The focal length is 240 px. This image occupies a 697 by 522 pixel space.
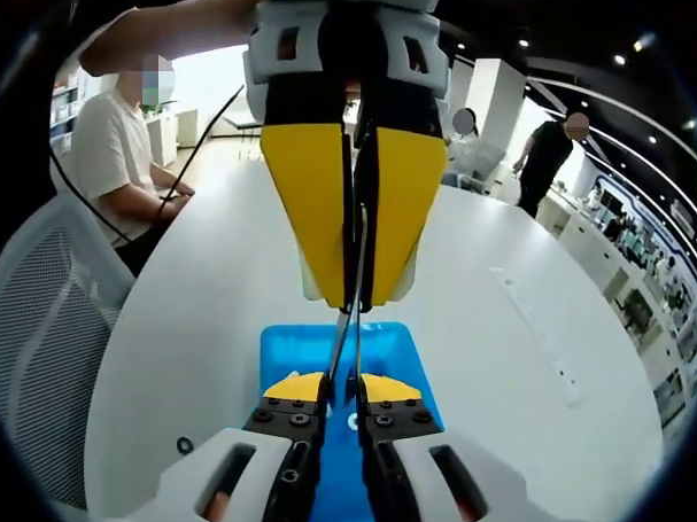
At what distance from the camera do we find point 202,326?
0.698ft

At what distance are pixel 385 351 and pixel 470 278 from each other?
0.23 meters

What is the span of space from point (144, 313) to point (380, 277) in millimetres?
281

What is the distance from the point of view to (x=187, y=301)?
23.1 cm

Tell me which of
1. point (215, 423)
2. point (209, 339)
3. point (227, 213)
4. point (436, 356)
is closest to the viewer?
point (215, 423)

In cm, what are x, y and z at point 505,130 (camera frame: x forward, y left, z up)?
(300.6, -263.0, 220.1)

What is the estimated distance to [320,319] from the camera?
0.26 m

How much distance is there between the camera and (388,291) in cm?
6.3

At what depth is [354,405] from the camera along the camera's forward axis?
183 mm

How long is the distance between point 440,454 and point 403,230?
0.07 meters

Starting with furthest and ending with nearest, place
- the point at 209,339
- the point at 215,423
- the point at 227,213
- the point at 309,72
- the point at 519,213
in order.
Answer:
the point at 519,213 > the point at 227,213 > the point at 209,339 > the point at 215,423 > the point at 309,72

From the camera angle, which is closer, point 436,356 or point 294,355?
point 294,355

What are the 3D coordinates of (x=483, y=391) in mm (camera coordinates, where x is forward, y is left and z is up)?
(210, -150, -143)

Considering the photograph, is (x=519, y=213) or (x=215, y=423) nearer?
(x=215, y=423)

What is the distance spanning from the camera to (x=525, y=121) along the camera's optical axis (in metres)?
2.87

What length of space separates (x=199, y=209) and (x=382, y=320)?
0.37m

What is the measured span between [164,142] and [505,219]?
11.485 feet

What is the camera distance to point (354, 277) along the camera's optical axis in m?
0.06

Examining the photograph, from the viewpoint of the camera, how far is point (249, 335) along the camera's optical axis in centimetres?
22.0

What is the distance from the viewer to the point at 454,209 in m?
0.60

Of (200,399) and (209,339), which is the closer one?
(200,399)

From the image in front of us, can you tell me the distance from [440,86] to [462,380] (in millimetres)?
263

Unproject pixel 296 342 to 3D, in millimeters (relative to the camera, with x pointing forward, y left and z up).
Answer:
(183, 41, -65)
